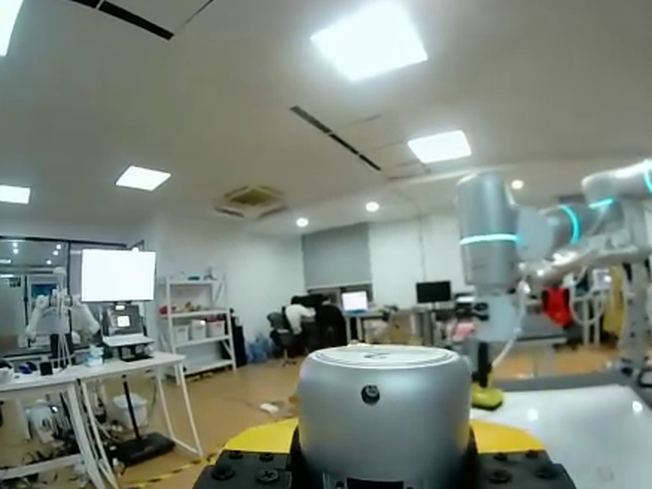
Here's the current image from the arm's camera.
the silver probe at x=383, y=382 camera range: 0.067 metres
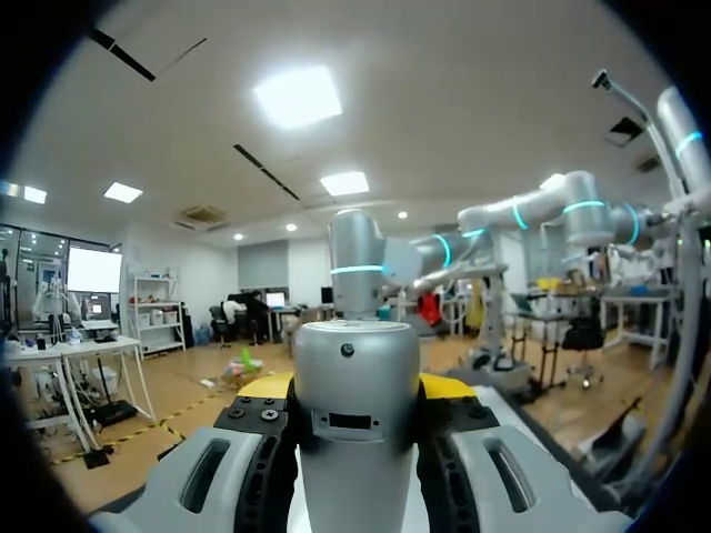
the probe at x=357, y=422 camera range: 0.069 metres
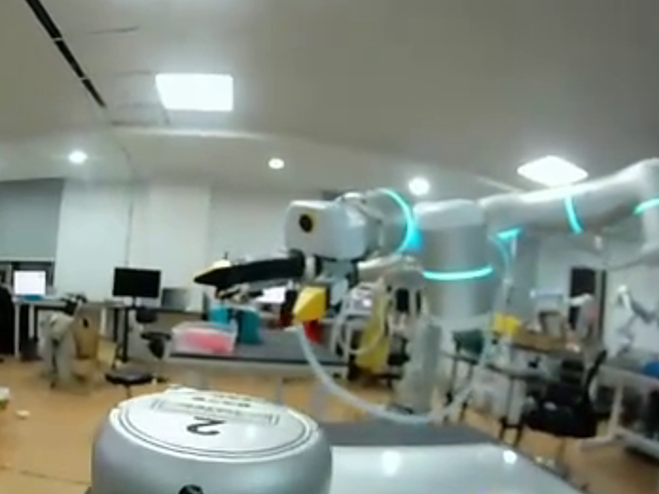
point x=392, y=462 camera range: 0.520 metres
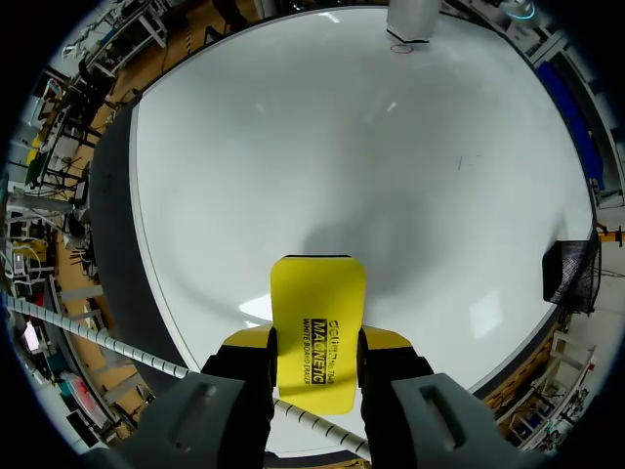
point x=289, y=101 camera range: 0.164 metres
